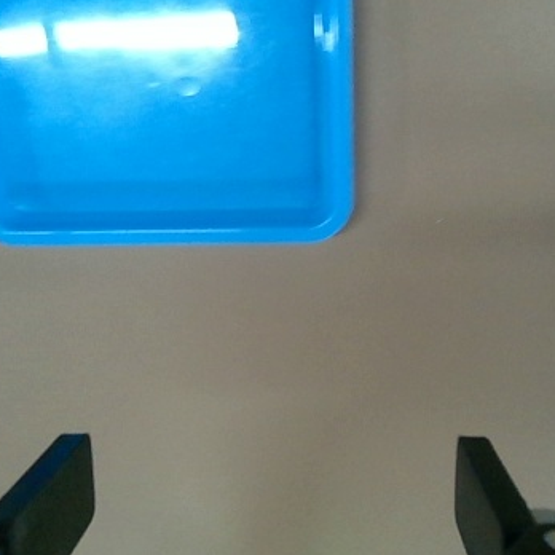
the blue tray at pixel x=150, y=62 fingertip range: 43.2cm
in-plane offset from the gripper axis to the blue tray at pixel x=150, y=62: 12.7cm to the left and 17.7cm up
